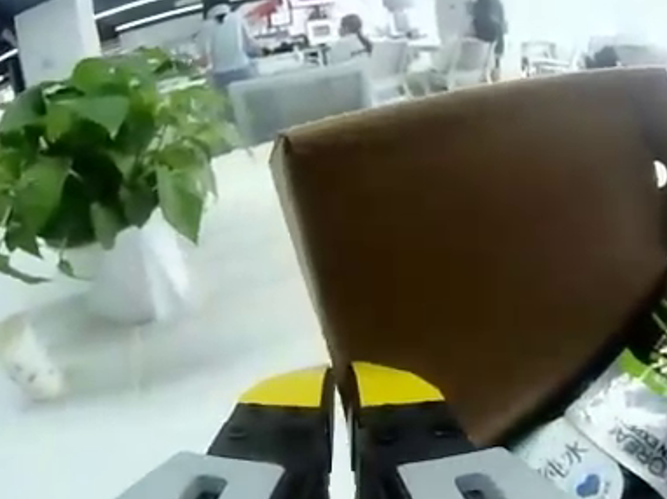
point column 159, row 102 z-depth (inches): 14
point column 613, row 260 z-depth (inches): 7
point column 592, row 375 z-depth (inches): 8
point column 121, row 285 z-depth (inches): 15
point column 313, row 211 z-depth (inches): 4
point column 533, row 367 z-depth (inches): 6
